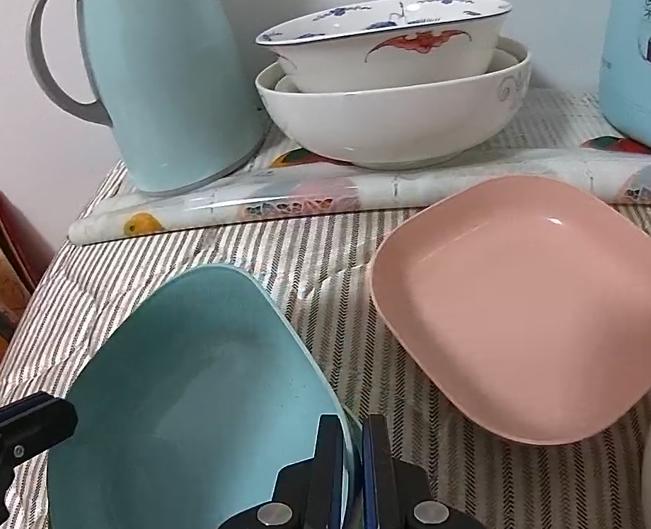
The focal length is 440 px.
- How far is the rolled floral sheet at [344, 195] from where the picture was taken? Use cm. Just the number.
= 26.8
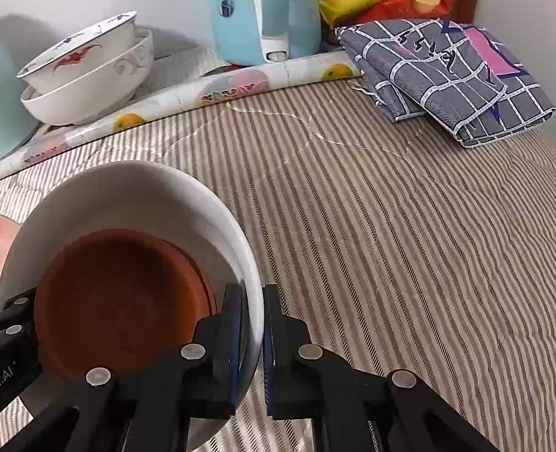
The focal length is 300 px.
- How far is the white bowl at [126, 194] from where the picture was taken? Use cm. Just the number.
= 12.9
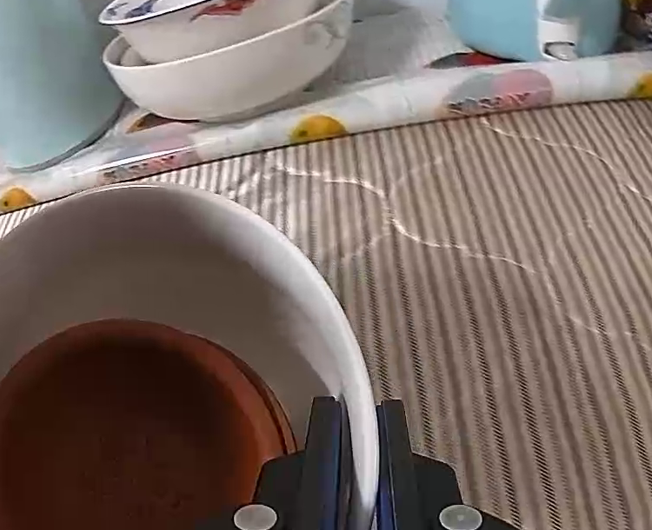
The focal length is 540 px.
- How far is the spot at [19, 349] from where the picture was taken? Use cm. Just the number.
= 13.7
